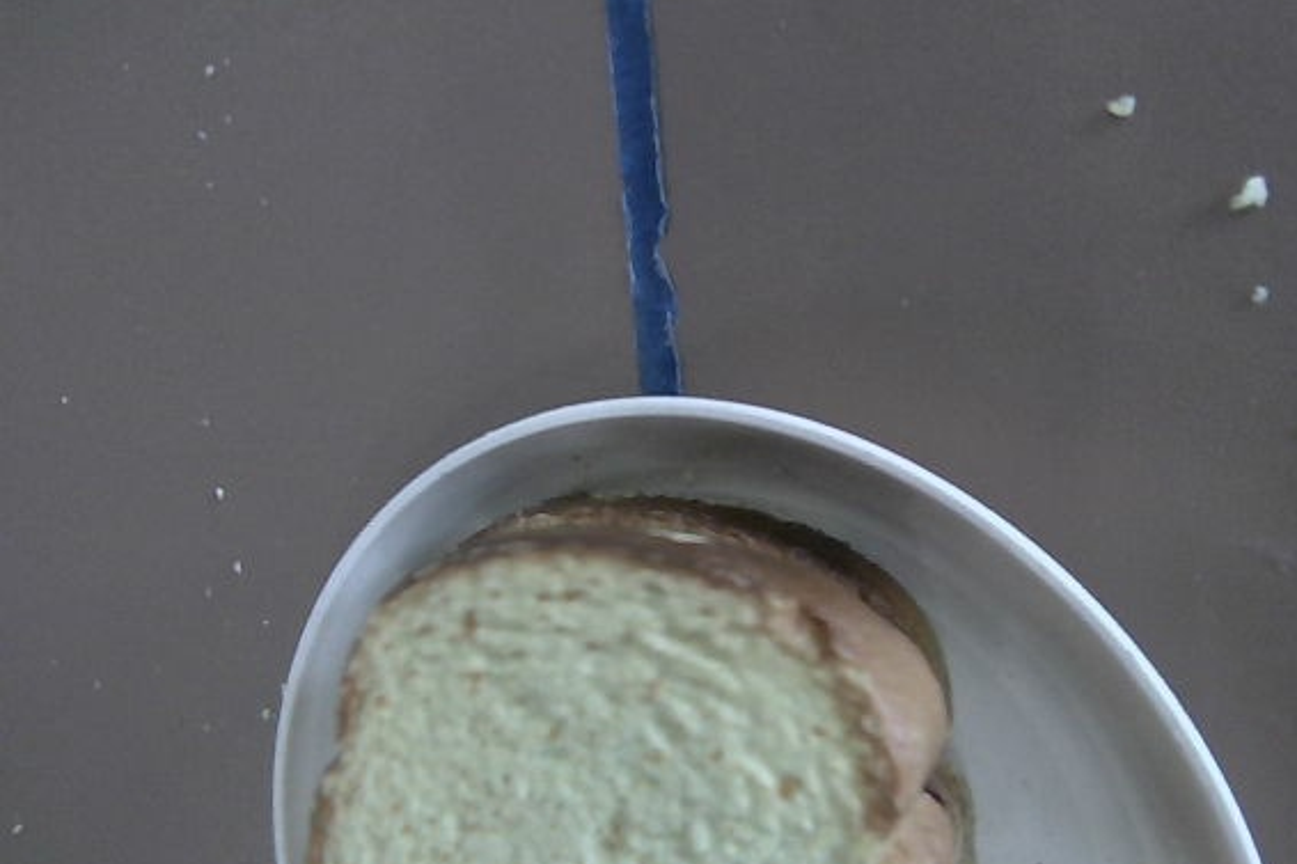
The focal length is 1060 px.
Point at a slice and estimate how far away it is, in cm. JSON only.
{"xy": [638, 775], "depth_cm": 15.8}
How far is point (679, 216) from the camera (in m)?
0.203
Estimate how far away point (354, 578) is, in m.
0.213
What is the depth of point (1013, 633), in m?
0.187
